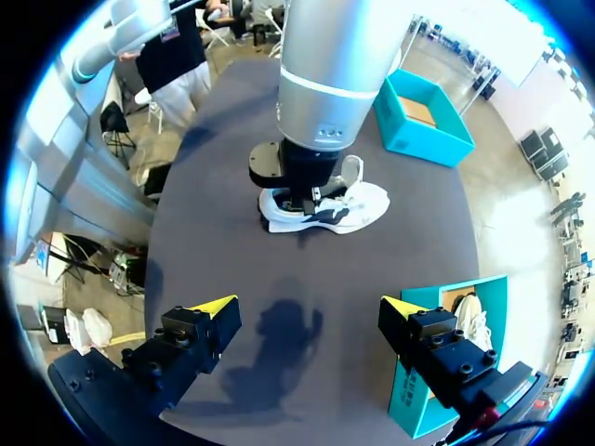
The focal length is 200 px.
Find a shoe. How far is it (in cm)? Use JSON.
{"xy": [351, 203], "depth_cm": 38.6}
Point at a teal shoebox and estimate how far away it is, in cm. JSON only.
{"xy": [444, 144], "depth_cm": 45.7}
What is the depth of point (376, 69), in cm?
11.0
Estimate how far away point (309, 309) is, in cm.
39.0
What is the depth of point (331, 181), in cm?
37.6
